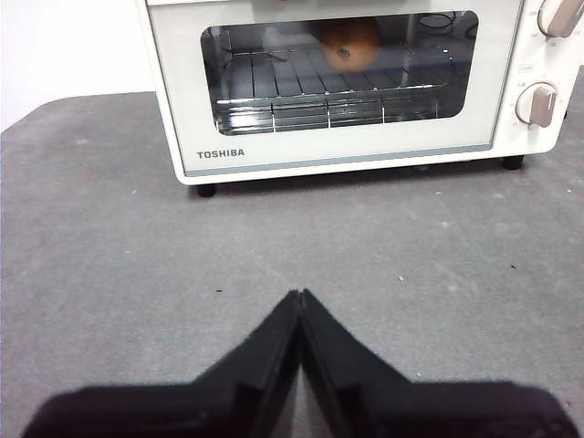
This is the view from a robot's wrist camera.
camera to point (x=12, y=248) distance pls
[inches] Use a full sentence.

The z-distance from the camera to point (x=12, y=248) is 14.2 in.

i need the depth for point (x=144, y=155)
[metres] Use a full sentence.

From the lens, point (x=144, y=155) is about 0.509 m away.

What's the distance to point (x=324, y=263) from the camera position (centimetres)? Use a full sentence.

Point (x=324, y=263) is at a depth of 32.2 cm.

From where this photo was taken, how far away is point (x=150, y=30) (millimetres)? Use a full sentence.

Point (x=150, y=30) has a depth from the camera of 310 mm.

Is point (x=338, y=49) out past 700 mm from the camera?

no

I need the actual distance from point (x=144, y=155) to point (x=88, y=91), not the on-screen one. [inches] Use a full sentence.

A string stretched from point (x=144, y=155) to point (x=88, y=91) would measure 12.6 in.

